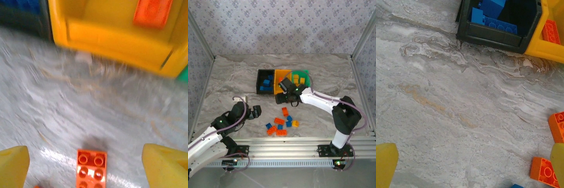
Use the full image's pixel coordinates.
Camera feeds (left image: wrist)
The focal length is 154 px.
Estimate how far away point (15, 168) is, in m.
0.08
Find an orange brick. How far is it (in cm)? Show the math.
Position in the image: (91, 167)
Edge pixels: (77, 168), (105, 169)
Apparent size = √((105 - 77)² + (169 - 168)²) = 28 px
Actual size ≈ 3.0 cm
Depth = focal length · actual size / apparent size = 154 · 3.0 / 28 = 16.5 cm
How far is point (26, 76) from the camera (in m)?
0.20
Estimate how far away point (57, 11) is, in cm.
12.7
